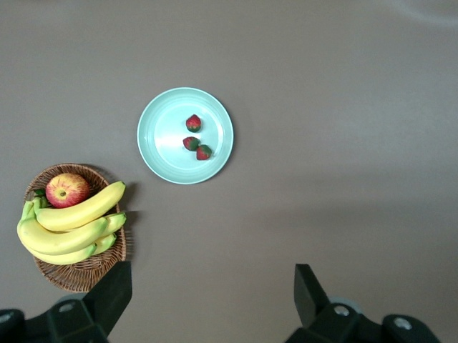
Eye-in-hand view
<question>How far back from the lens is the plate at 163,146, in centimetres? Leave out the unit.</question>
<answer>58.9</answer>
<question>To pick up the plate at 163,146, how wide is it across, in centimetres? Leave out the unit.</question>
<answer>20.0</answer>
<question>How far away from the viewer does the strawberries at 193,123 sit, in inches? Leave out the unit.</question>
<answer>22.1</answer>
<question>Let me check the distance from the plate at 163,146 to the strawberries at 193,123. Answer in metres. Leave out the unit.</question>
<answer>0.085</answer>
